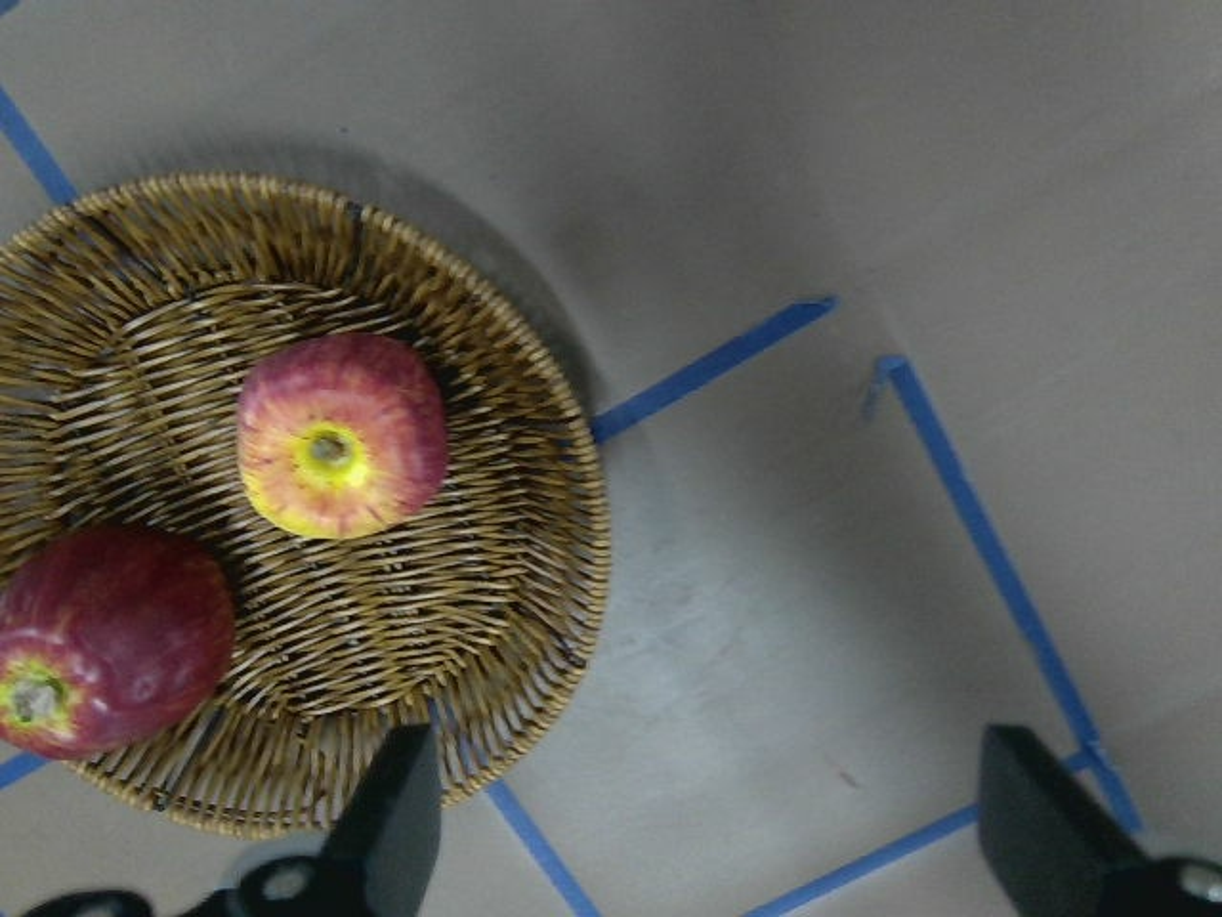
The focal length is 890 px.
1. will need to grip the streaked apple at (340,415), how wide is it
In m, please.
0.064
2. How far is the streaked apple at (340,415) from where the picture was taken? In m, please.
0.280
